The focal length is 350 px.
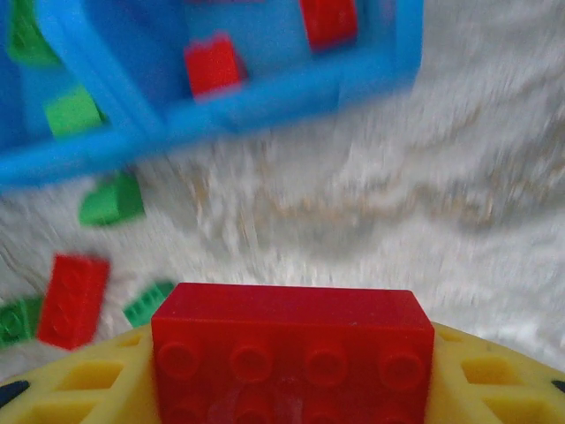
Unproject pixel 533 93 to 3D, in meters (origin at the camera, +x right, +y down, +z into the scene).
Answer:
(0.153, -0.073, 0.209)

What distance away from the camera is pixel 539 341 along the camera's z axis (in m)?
0.200

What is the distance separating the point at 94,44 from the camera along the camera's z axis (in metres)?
0.153

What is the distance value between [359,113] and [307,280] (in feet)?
0.382

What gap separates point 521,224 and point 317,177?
5.01 inches

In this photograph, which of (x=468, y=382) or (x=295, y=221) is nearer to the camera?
(x=468, y=382)

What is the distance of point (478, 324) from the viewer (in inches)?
8.15

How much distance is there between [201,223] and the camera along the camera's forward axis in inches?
9.76

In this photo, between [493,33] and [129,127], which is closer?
[129,127]

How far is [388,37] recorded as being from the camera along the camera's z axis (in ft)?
0.565

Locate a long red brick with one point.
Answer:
(291, 341)

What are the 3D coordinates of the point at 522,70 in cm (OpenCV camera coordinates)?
(14.7, -8.8, 21.1)

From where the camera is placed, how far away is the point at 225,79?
8.35 inches

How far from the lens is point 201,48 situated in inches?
8.56

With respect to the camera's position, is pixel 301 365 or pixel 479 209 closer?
pixel 301 365

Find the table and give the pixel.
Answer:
(398, 203)

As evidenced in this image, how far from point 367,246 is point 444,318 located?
0.064 m

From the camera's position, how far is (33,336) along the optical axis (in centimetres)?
24.7

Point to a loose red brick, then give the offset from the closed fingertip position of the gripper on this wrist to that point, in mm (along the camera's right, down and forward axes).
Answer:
(72,299), offset (-150, 26, 148)

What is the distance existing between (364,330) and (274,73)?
211 millimetres

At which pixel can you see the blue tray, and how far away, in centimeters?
(264, 95), 18.5 centimeters
